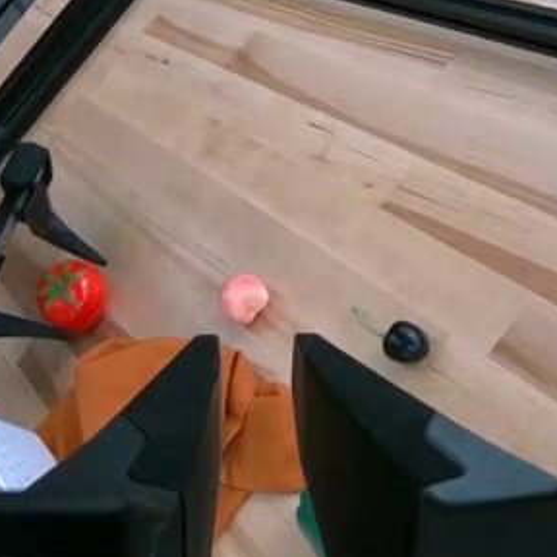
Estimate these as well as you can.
If something struck the tomato at pixel (72,293) on its left as seen in the photo, would the tomato at pixel (72,293) move toward the edge or the middle of the frame? Answer: The middle
Does nudging the tomato at pixel (72,293) on its right side, as the camera sees it, move it farther or closer, relative to the small pink fruit at pixel (244,293)? Answer: Farther
